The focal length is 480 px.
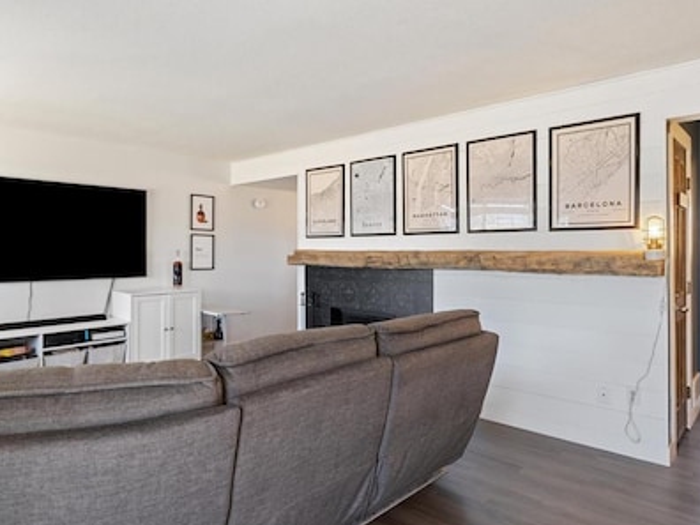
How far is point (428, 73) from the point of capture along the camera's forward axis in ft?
10.1

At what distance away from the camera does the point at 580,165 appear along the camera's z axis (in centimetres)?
353

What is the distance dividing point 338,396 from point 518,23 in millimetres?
1982

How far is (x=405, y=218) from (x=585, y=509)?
2568 millimetres

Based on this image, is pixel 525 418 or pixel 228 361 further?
pixel 525 418

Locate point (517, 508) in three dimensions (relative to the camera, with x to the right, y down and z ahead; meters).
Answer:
(0.81, 1.22, 2.54)

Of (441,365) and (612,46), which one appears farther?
(612,46)

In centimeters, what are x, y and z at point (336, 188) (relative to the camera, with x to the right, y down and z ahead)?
(-16, -77, 493)

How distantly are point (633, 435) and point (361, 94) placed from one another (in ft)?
9.44

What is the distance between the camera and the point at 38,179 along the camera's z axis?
4191mm

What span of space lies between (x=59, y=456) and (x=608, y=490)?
2797 mm

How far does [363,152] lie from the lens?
473cm

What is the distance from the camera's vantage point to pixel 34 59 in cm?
255

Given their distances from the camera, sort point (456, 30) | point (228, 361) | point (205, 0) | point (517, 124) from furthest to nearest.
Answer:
point (517, 124), point (456, 30), point (205, 0), point (228, 361)

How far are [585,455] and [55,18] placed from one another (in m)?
3.93

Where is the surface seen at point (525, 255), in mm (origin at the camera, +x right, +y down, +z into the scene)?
(1245, -58, 3651)

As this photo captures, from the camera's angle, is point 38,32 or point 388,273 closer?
point 38,32

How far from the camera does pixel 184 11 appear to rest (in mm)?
2109

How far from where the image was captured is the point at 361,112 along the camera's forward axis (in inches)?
153

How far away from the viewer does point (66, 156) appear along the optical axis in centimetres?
439

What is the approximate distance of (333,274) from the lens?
4980 mm

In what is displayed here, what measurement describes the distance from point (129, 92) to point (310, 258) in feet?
7.96

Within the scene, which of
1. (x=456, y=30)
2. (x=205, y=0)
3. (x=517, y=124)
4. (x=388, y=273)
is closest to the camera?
(x=205, y=0)
